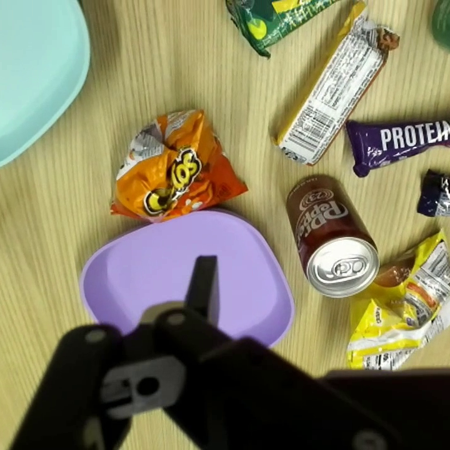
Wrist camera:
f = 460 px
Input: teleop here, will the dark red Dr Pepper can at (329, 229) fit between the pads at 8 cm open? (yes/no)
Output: yes
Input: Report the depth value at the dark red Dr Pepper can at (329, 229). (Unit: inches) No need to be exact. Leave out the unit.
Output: 13
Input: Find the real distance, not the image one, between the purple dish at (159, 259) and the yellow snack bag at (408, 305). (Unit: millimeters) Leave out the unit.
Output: 243
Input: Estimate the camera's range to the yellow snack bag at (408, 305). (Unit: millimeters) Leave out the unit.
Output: 436
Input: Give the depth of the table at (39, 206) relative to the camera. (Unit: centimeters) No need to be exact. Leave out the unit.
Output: 41
